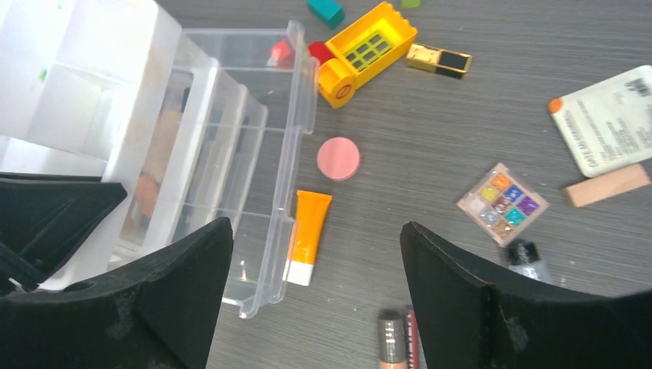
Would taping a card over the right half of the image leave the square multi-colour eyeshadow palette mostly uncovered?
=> no
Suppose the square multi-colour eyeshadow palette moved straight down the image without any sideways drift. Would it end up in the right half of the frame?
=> yes
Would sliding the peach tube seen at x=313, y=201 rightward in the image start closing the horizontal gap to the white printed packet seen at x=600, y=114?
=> yes
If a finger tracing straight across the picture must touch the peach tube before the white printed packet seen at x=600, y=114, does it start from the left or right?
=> left
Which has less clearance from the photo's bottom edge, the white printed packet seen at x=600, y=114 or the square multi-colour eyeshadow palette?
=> the square multi-colour eyeshadow palette
